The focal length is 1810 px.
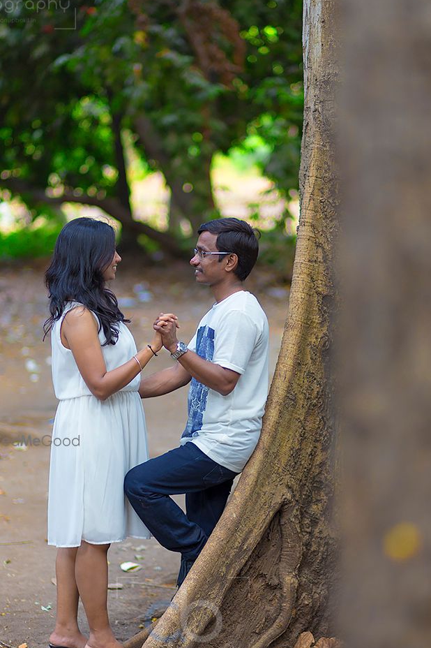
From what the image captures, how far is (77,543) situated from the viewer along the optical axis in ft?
23.7

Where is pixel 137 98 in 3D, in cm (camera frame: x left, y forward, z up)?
(99, 2289, 284)

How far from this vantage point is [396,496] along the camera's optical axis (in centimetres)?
250

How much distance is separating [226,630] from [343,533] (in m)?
4.74

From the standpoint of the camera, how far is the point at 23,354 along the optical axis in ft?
64.6

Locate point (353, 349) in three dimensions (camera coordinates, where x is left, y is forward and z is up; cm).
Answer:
(-20, 258, -4)

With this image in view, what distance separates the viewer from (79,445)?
23.7ft

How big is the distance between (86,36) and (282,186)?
3.84 metres

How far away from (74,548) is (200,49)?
17.3 m

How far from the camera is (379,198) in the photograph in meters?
2.48

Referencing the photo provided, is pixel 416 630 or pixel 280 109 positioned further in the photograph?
pixel 280 109

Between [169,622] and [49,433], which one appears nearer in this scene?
[169,622]

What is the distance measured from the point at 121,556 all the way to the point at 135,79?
1315 centimetres

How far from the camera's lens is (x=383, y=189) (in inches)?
97.5

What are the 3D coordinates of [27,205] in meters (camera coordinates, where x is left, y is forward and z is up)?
(3.34, 32.16, 2.10)

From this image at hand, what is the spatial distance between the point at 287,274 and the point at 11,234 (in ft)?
32.2

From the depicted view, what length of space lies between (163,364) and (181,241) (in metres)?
9.55

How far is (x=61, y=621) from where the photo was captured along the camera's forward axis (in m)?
7.66

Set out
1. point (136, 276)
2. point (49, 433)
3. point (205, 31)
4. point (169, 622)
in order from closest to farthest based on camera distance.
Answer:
point (169, 622), point (49, 433), point (205, 31), point (136, 276)

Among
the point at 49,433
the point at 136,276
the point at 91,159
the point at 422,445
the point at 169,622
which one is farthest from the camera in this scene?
the point at 91,159

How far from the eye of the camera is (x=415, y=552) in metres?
2.50

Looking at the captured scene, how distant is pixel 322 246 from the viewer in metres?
7.74

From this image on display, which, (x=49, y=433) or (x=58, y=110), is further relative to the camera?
(x=58, y=110)
